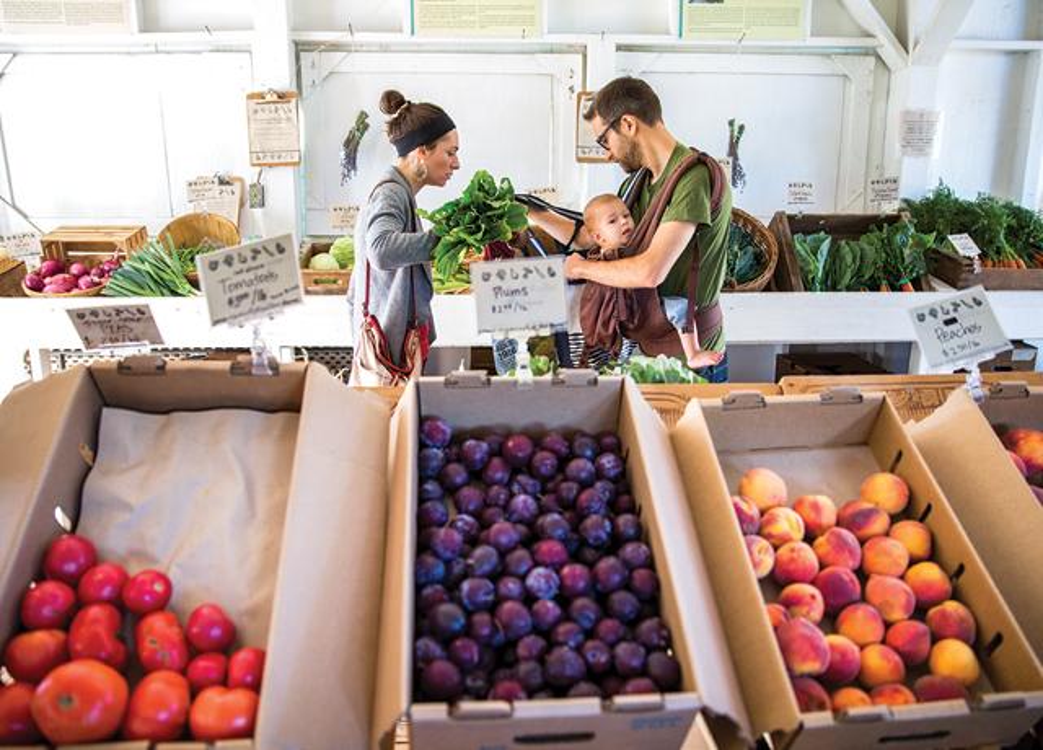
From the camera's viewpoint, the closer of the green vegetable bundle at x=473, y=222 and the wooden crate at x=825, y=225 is the green vegetable bundle.
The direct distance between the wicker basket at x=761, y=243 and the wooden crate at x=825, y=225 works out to 35 cm.
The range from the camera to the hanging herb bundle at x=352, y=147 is 479 cm.
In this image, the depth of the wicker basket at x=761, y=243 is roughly 440 cm.
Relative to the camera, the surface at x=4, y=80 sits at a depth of 468 cm.
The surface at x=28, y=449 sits 233 cm from the camera.
